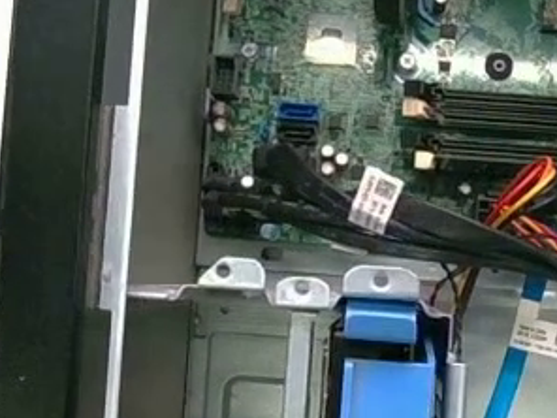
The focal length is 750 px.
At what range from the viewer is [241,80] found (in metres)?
0.32

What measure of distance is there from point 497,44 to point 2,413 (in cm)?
24.0

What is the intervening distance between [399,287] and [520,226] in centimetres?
10.8

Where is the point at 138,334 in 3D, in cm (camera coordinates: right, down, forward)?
(-4.6, 4.1, 25.2)

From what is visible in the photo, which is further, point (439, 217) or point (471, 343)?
point (471, 343)

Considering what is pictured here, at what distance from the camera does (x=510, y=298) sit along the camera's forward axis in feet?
1.02

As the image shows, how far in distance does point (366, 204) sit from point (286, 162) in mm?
36

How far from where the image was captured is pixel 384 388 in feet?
0.55

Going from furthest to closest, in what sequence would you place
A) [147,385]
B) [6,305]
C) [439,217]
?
[147,385]
[439,217]
[6,305]

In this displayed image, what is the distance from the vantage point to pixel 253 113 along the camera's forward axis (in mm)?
322

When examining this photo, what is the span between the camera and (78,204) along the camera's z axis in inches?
6.42

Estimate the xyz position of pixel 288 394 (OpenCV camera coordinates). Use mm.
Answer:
(3, 43, 174)

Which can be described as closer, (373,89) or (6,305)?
(6,305)

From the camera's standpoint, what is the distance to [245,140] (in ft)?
1.05

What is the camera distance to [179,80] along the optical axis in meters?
0.26

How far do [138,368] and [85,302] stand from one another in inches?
3.76

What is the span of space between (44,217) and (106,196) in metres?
0.01

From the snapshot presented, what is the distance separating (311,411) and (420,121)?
159 millimetres

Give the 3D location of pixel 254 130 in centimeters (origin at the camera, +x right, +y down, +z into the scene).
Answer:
(-0.9, -3.2, 32.1)

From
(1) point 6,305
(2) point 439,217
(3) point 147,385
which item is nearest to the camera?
(1) point 6,305

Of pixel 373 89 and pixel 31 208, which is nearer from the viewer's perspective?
pixel 31 208

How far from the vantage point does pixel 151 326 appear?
0.876ft

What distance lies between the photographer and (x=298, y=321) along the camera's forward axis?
0.574 feet
